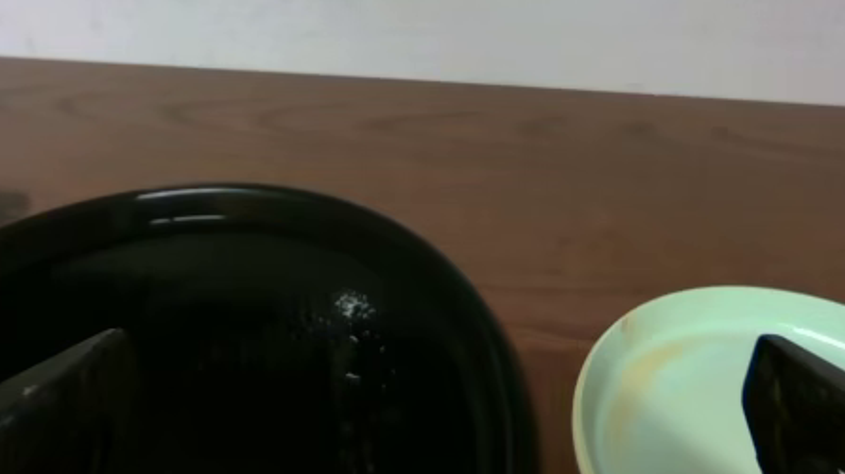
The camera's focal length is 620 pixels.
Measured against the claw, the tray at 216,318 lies left.
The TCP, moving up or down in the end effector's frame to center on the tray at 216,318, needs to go 14 cm down.
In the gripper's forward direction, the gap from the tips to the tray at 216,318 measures 19 cm.
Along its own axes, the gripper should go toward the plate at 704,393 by 12 cm to the right and 14 cm down.
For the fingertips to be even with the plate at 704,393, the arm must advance 14 cm.
